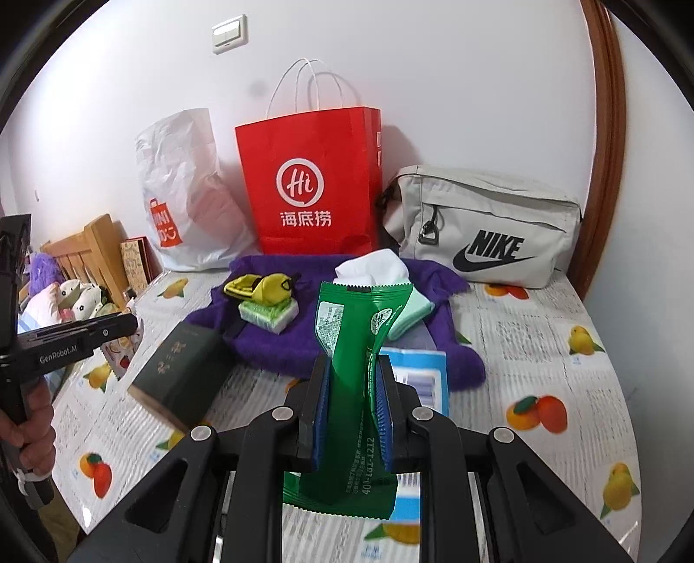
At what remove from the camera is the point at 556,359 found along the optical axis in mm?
279

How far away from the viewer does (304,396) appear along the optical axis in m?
0.089

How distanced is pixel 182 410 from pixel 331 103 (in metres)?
0.544

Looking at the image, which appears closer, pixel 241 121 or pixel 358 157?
pixel 358 157

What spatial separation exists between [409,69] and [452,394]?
532mm

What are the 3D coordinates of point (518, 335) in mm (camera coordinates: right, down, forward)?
(235, 58, 323)

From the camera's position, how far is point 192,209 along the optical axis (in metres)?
0.393

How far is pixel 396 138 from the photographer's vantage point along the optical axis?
0.442 m

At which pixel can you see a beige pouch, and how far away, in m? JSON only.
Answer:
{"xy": [486, 225], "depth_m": 0.365}

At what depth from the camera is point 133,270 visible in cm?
72.8

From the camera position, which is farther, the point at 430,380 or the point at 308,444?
the point at 430,380

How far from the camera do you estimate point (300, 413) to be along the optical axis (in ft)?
0.258

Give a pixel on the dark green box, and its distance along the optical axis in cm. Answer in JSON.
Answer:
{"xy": [182, 368], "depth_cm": 23.3}

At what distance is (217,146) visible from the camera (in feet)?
1.625

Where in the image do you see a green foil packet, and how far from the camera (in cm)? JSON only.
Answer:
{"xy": [354, 368], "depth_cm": 11.2}

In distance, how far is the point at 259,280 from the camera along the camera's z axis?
1.247 ft

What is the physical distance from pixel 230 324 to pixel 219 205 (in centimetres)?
23.7

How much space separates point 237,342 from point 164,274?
1.303 feet

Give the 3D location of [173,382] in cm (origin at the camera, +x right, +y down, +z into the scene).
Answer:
(-18.3, 9.0, 21.9)

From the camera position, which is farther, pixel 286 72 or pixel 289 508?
pixel 286 72
